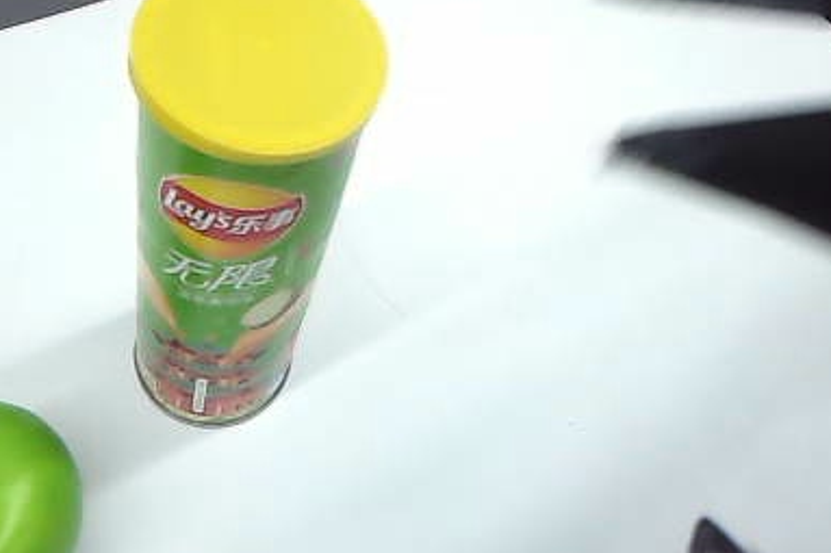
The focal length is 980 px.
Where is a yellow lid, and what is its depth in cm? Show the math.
Position in the image: (259, 57)
Edge pixels: (131, 59), (385, 59)
Size in pixels = 385 − 131 = 254 px
Physical size ≈ 6.9 cm
Distance from the camera = focal length × physical size / size in pixels = 980 × 6.9 / 254 = 26.6 cm
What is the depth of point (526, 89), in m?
0.564
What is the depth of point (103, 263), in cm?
45.1
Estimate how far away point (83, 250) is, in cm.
45.3
